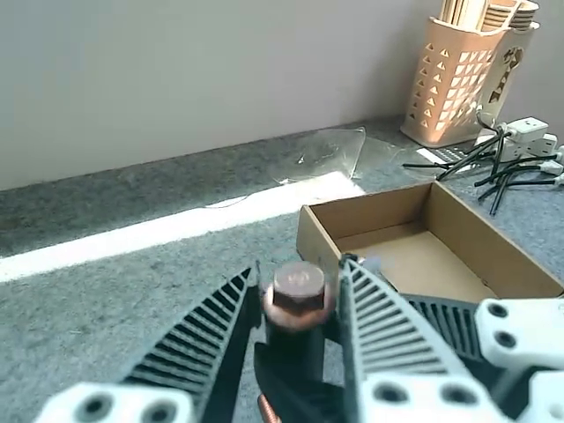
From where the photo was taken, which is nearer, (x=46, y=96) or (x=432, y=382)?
(x=432, y=382)

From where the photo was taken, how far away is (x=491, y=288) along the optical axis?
1.178 feet

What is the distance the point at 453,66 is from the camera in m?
0.51

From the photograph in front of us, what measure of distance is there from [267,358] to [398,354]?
5.7cm

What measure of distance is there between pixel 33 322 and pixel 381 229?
318 mm

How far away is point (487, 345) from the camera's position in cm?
11.3

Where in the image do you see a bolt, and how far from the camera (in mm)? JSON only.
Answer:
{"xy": [299, 285], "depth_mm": 116}

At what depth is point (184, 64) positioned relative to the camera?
0.45 m

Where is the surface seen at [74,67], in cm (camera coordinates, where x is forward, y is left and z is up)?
(39.4, 20.6, 14.2)

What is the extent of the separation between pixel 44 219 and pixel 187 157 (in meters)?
0.18

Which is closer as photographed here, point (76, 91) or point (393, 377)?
point (393, 377)

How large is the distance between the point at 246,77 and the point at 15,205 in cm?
29.1

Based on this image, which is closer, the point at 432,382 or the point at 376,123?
the point at 432,382

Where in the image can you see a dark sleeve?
(290, 353)

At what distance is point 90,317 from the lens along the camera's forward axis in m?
0.30

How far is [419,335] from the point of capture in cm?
8.7

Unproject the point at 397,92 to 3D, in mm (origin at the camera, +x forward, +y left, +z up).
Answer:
(646, -187, 191)

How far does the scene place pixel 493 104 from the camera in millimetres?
598

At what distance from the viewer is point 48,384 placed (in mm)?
259
